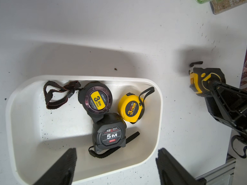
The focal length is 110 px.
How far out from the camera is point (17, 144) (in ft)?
0.465

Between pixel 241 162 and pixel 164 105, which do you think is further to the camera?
pixel 241 162

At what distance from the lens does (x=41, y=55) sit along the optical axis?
0.593 feet

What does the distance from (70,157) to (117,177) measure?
0.869ft

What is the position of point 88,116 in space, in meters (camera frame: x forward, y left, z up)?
(0.229, 0.075, -0.049)

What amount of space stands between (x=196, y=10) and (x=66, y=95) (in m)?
0.390

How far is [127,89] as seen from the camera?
0.835ft

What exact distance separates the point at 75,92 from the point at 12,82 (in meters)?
0.100

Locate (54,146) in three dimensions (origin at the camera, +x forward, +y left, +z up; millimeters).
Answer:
(208, 139, -101)

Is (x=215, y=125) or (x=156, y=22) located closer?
(x=156, y=22)

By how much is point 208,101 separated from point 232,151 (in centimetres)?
48.0

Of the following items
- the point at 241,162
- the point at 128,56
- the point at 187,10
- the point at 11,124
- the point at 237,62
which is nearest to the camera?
the point at 11,124

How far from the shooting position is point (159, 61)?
282 millimetres

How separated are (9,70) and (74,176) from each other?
196 millimetres

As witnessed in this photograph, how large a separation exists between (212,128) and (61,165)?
0.524m

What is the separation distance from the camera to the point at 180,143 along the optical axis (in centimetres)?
36.8

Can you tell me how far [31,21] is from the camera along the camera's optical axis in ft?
0.551

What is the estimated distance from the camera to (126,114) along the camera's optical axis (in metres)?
0.233

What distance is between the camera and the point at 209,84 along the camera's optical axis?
0.821 feet

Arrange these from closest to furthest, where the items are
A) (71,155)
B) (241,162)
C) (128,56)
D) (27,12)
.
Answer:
(71,155)
(27,12)
(128,56)
(241,162)

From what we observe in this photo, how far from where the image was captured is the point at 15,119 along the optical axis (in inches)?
5.31

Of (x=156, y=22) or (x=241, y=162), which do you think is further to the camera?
(x=241, y=162)

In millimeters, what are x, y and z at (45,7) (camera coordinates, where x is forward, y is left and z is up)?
(173, 133, 134)
